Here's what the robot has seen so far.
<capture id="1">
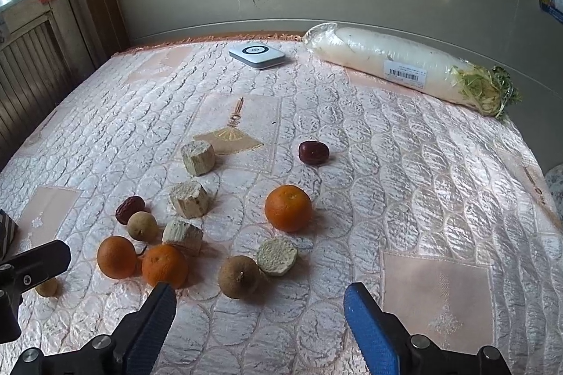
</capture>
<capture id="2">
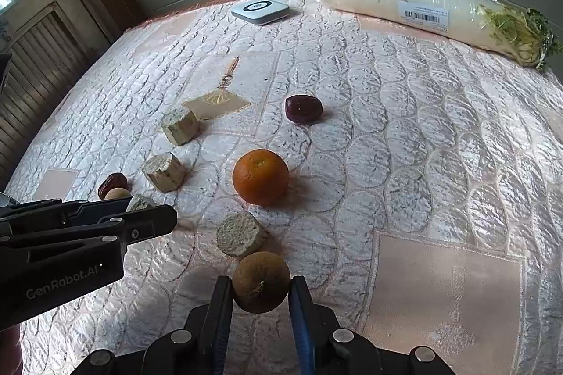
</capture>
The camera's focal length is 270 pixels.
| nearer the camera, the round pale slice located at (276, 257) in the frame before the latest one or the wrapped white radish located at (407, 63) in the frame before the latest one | The round pale slice. |
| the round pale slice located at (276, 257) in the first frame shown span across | 2.8 cm. |
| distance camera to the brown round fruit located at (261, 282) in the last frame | 11.1 cm. |
